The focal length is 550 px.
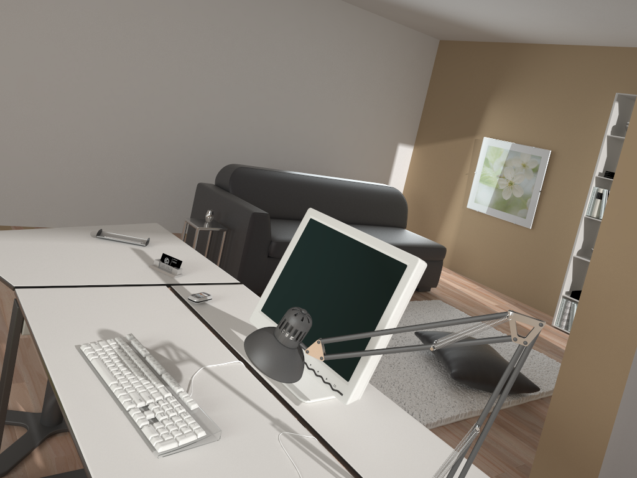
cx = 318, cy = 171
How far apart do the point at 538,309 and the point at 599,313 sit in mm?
3475

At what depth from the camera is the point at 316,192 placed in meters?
4.91

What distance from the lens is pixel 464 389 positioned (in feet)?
10.5

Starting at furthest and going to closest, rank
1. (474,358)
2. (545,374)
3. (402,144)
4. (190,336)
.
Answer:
(402,144), (545,374), (474,358), (190,336)

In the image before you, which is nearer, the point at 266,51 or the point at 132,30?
the point at 132,30

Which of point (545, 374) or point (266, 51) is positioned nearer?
point (545, 374)

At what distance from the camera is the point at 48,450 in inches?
78.8

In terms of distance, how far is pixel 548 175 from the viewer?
5.49 metres

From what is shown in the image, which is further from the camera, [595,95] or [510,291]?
[510,291]

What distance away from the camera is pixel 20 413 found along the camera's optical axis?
2.13 meters

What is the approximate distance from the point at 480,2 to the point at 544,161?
183cm

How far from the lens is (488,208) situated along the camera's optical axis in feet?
19.6

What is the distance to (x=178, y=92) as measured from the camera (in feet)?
16.3

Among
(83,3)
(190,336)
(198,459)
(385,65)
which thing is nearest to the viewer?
(198,459)

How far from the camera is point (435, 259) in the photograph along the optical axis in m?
5.03

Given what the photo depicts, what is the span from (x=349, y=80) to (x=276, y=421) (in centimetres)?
509

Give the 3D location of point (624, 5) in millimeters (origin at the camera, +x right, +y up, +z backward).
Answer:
(2162, 1173, -3871)

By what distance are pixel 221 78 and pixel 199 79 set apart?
0.74 feet

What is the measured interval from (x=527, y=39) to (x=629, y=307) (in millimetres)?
4119

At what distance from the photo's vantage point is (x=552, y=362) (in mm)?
3970

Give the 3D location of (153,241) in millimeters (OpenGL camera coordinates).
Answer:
(-737, -313, -2453)

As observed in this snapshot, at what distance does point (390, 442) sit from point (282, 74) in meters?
4.60

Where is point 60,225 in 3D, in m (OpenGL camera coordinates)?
(-2.17, -0.46, -4.60)
